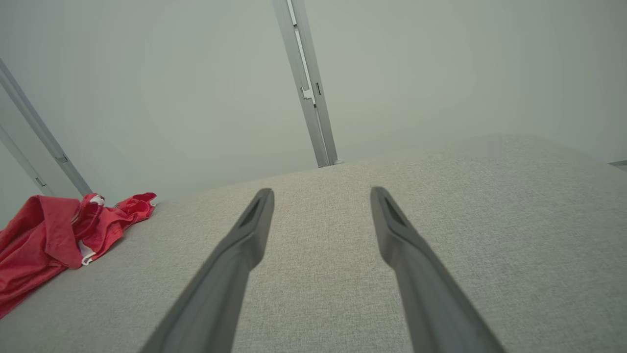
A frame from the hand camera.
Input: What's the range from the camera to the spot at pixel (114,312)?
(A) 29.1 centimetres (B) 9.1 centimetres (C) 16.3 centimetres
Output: A
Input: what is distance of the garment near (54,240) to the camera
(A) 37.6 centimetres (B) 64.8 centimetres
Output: A
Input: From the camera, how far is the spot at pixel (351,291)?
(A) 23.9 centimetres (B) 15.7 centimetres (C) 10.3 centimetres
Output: A
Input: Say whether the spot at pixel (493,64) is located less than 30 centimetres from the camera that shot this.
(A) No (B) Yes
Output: A
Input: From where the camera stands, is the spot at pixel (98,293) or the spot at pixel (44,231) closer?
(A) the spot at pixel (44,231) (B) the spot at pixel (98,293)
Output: B
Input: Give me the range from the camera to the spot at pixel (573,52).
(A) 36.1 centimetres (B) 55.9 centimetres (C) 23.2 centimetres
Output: B
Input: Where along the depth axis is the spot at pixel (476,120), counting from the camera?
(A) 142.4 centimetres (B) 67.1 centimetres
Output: B
